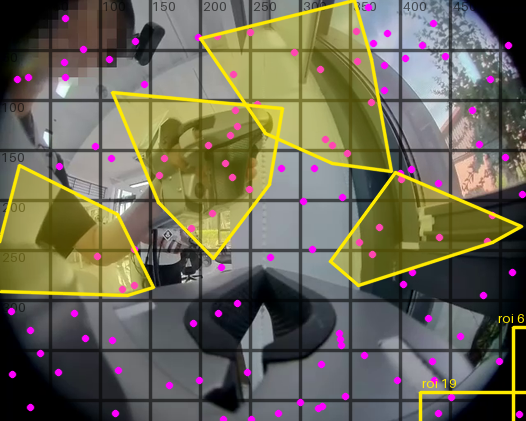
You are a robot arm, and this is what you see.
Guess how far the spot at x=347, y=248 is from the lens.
18.5cm.
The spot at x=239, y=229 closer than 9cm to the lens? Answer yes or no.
No.
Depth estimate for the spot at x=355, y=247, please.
18.3cm.
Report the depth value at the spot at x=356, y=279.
17.4cm.
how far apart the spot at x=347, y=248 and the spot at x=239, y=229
18.7cm.
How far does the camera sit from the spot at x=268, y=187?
20.8cm.
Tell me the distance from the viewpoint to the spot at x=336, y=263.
18.2cm.
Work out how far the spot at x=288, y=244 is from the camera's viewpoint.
19.2cm.
